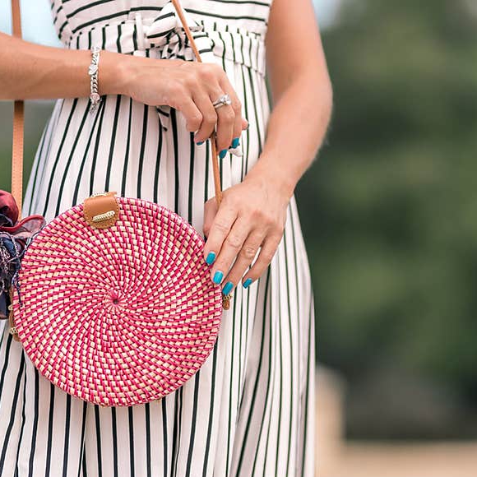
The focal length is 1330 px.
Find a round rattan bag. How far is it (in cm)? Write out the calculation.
Location: (116, 301)
Edge pixels: (88, 199), (145, 401)
Size in pixels = √((145 - 88)² + (401 - 199)²) = 210 px
Actual size ≈ 19.6 cm
Distance = focal length · actual size / size in pixels = 1330 · 19.6 / 210 = 124.1 cm
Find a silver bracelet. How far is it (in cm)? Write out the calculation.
Location: (94, 78)
Edge pixels: (93, 111), (95, 45)
Size in pixels = √((95 - 93)² + (111 - 45)²) = 66 px
Actual size ≈ 6.3 cm
Distance = focal length · actual size / size in pixels = 1330 · 6.3 / 66 = 127.0 cm
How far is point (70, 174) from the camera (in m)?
1.29
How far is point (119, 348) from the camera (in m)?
1.24
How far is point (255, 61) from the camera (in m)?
1.37
